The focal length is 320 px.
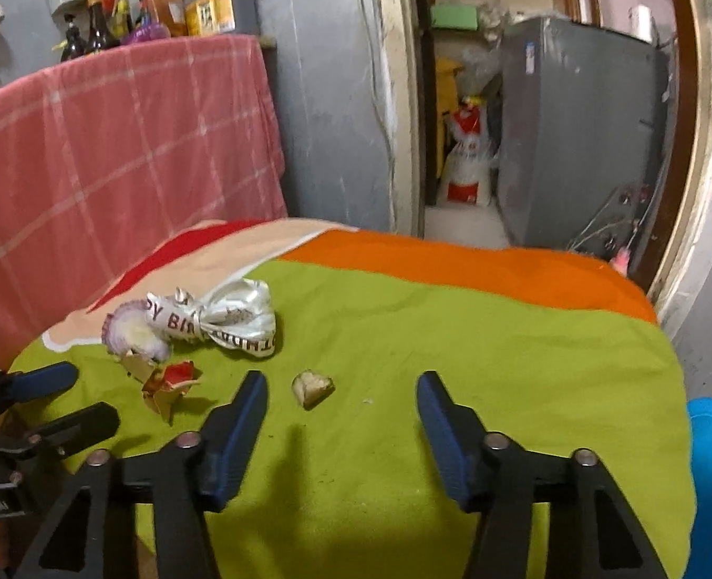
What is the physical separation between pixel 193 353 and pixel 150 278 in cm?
10.0

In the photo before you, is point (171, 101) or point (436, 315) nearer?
point (436, 315)

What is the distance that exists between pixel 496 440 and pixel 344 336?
0.414ft

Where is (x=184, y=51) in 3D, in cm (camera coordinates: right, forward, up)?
(-21.5, 28.6, 30.8)

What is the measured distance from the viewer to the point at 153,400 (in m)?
0.140

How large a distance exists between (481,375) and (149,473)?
0.154 m

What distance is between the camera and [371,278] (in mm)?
228

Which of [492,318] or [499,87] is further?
[499,87]

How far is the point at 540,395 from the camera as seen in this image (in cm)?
14.0

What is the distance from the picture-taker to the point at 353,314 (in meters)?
0.205

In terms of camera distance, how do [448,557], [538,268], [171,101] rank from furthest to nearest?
1. [171,101]
2. [538,268]
3. [448,557]

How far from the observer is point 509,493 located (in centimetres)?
5.6

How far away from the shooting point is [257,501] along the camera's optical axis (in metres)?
0.116

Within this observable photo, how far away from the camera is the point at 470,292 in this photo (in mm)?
208

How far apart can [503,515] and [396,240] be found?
0.244 meters

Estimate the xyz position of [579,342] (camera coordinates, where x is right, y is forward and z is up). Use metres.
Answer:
(0.135, 0.159, -0.031)

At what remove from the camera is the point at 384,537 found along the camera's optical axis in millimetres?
100

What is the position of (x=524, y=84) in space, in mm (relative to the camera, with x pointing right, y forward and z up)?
(552, 777, 654)

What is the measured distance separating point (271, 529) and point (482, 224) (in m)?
1.373

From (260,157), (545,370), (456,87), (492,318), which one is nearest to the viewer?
(545,370)

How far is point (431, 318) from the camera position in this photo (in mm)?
194

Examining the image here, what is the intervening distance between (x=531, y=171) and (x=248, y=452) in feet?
3.419

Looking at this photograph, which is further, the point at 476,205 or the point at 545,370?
the point at 476,205
